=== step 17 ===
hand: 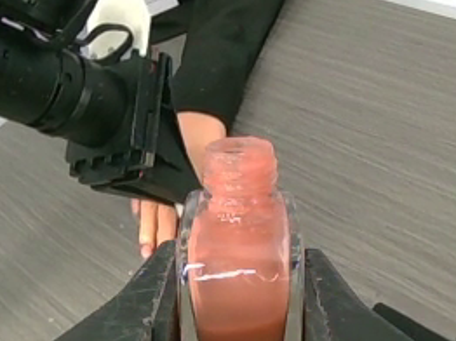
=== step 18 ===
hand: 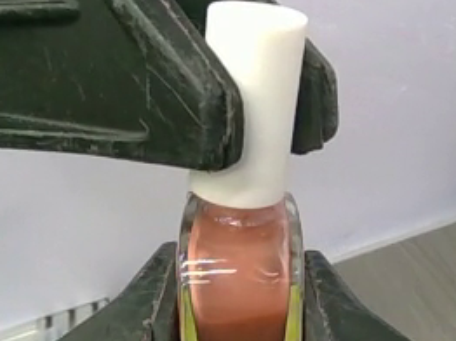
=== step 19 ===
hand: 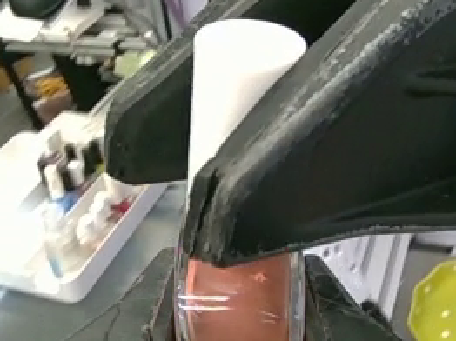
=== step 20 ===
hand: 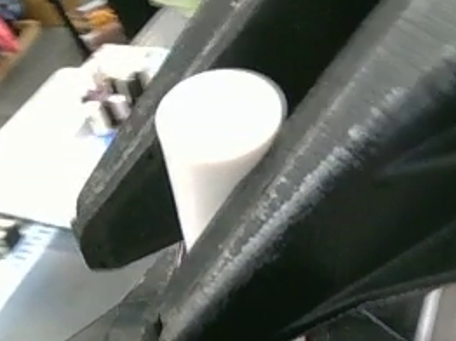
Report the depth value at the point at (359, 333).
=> about 9.3 cm
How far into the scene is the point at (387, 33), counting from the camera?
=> about 7.5 cm
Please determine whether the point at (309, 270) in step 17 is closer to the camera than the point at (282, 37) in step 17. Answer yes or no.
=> yes
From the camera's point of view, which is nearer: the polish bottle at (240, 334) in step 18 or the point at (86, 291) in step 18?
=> the polish bottle at (240, 334) in step 18
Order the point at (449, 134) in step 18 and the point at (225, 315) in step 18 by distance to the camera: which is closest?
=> the point at (225, 315) in step 18
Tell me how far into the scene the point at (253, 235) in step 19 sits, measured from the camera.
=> about 9.1 cm
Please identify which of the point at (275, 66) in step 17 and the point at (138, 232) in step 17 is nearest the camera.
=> the point at (138, 232) in step 17
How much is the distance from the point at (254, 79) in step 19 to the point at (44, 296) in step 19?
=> about 79.2 cm
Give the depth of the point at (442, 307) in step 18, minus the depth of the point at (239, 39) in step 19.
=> 61.0 cm
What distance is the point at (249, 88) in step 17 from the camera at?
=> about 70.0 cm
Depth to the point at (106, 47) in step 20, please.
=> about 107.5 cm
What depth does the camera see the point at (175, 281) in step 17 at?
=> about 11.8 cm
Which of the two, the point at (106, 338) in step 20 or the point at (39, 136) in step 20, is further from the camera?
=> the point at (39, 136) in step 20
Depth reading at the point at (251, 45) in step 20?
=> about 9.1 cm
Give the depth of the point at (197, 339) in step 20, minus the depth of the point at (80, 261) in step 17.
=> -50.6 cm
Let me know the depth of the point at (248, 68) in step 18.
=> about 10.2 cm
